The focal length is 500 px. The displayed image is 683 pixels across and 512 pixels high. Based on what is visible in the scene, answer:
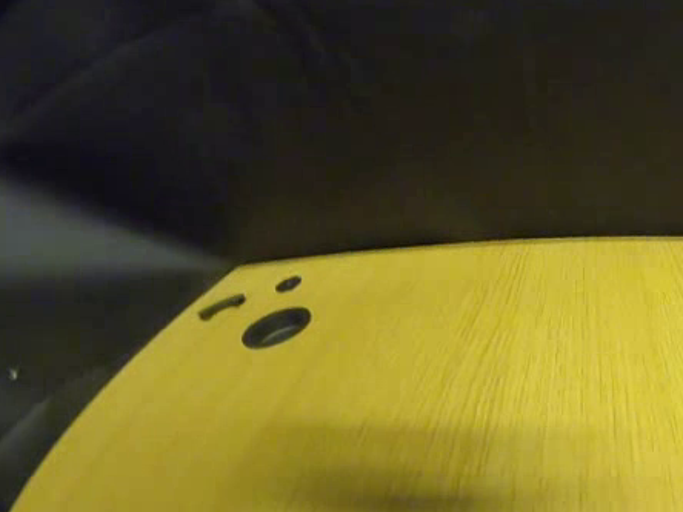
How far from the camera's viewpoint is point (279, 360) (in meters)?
0.314

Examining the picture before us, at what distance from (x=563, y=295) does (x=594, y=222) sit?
0.291ft

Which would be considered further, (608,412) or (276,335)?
(276,335)

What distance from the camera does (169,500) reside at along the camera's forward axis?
223 millimetres

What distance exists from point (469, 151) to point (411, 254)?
0.399 feet

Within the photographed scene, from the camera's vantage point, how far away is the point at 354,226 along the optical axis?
1.335 ft

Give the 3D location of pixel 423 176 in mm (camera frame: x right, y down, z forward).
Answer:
(55, -66, 354)

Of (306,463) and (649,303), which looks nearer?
(306,463)

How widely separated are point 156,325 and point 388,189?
0.941 ft

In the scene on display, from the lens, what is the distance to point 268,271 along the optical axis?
0.481 m

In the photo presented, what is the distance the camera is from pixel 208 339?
1.264 feet

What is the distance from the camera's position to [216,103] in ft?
1.209

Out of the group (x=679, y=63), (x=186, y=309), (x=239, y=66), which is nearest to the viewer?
(x=679, y=63)

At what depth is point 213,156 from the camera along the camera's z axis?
15.74 inches

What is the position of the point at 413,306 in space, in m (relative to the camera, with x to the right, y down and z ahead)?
(0.048, 0.039, 0.328)

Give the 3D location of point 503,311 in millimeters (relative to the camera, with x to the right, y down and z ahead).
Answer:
(100, 38, 289)

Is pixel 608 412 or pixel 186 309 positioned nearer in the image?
pixel 608 412

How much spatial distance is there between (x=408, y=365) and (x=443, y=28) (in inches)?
9.24

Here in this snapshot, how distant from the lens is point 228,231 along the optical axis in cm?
44.8

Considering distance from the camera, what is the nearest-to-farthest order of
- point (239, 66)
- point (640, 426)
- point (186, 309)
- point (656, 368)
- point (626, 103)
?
point (640, 426)
point (656, 368)
point (626, 103)
point (239, 66)
point (186, 309)

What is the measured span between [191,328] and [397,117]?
9.81 inches

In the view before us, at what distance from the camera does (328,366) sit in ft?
0.947

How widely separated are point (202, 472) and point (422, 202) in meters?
0.255
